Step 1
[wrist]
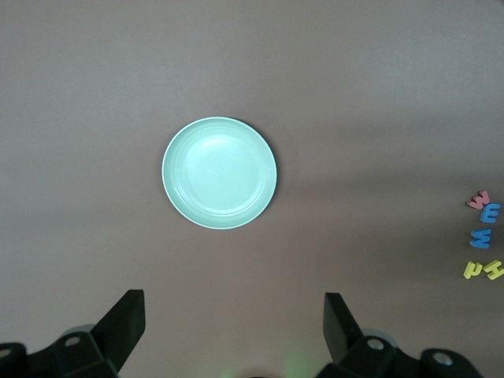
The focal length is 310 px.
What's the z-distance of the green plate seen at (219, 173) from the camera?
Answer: 550 mm.
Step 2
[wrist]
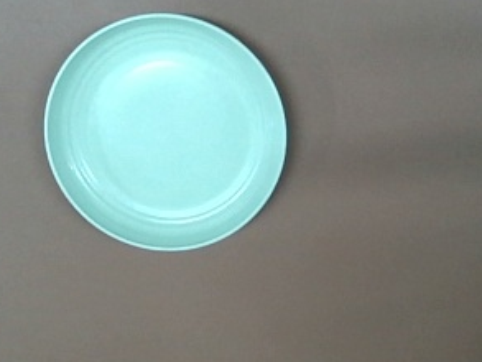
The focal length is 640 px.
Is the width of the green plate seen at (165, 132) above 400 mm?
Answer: No.
